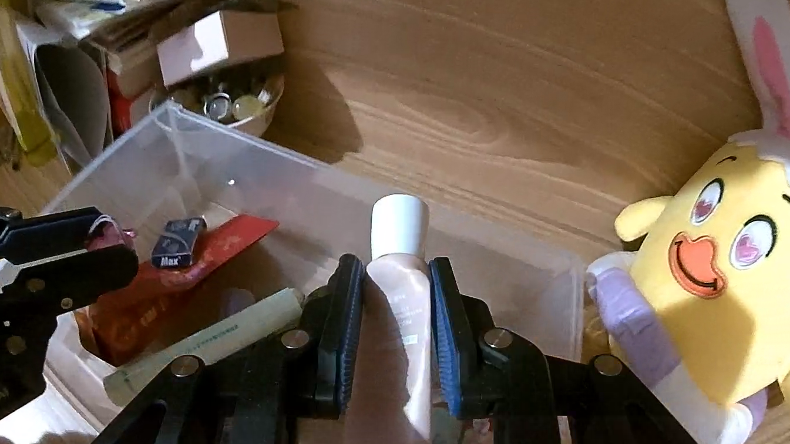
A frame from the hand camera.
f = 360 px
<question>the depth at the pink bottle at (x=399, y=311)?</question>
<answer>10.2 cm</answer>
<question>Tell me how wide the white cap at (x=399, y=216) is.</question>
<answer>2.0 cm</answer>
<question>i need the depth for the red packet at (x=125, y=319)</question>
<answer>12.7 cm</answer>
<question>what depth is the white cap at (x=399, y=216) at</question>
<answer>12.4 cm</answer>
